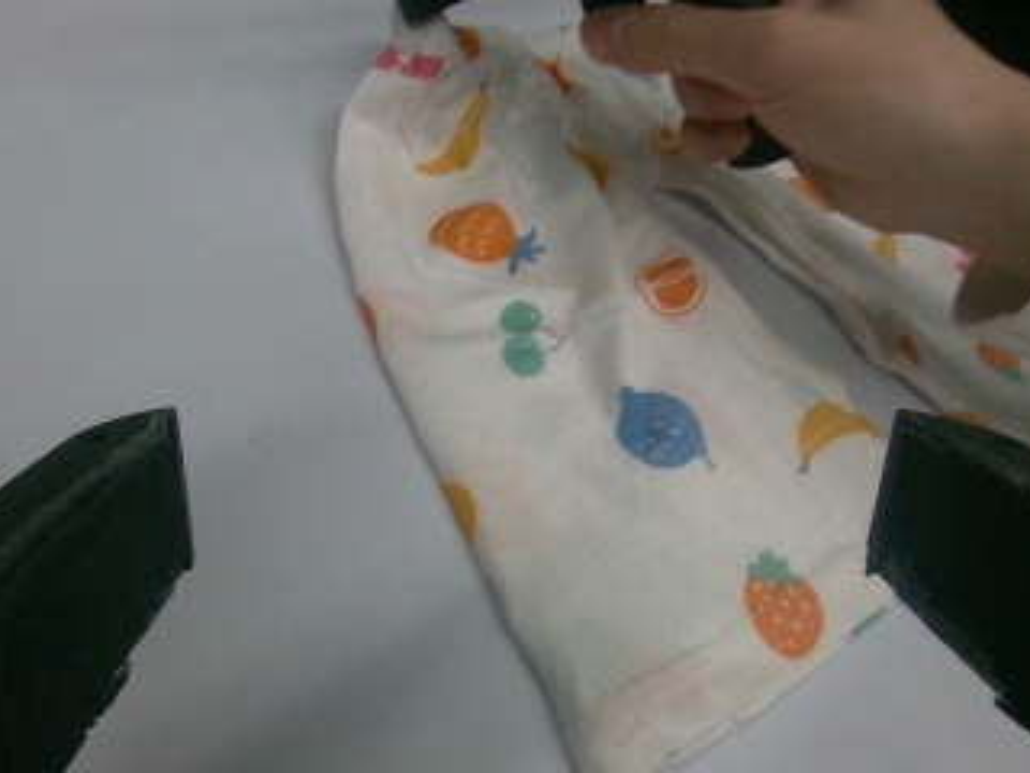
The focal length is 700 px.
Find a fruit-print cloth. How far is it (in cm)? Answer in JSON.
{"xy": [655, 452], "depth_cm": 20.6}
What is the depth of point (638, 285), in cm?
25.1
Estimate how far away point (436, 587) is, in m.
0.17
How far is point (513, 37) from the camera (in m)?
0.32
